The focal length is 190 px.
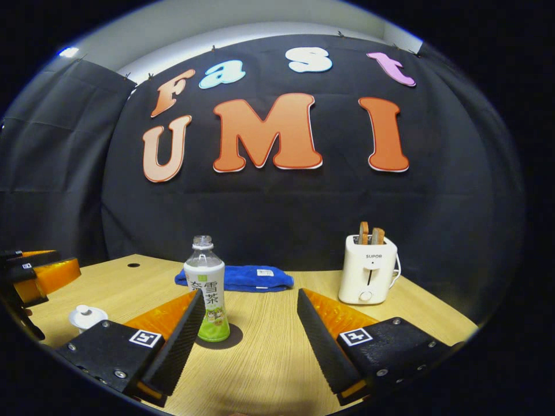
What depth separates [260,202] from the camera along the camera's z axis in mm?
487

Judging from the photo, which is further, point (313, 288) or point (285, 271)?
point (285, 271)

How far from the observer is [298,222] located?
47.6cm

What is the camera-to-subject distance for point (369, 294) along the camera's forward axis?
0.28 meters

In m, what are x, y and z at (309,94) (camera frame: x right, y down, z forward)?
(0.108, -0.377, 0.446)

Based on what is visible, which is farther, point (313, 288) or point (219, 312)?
point (313, 288)

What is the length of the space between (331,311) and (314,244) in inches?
14.96

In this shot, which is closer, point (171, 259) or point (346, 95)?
point (346, 95)

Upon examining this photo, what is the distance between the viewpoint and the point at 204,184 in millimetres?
518

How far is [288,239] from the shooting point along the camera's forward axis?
48.7cm

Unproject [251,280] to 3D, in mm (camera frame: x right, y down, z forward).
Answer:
(-56, 195, 405)

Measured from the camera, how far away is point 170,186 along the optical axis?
1.796 feet

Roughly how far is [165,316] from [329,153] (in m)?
0.47

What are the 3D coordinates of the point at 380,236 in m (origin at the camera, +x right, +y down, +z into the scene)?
(0.202, 0.060, 0.318)

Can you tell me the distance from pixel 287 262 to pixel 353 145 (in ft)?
1.29

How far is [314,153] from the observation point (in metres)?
0.44

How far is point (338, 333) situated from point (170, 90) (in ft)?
3.46

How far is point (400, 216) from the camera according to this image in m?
0.41

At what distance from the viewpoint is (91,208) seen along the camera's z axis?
56.1 cm

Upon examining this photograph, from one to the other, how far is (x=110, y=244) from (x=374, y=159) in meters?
1.13

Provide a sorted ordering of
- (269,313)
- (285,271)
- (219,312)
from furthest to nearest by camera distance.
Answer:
(285,271) → (269,313) → (219,312)

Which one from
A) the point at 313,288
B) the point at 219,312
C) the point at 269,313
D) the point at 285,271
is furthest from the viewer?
the point at 285,271

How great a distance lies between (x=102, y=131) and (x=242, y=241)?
110.0 centimetres
